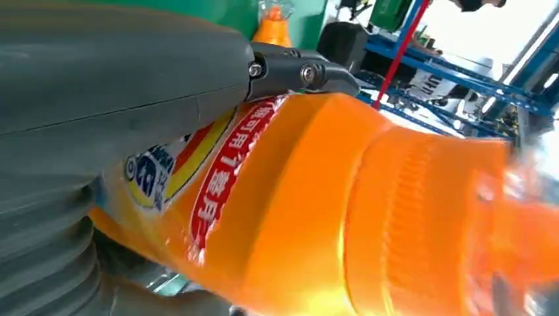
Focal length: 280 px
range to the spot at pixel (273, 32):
50 centimetres.
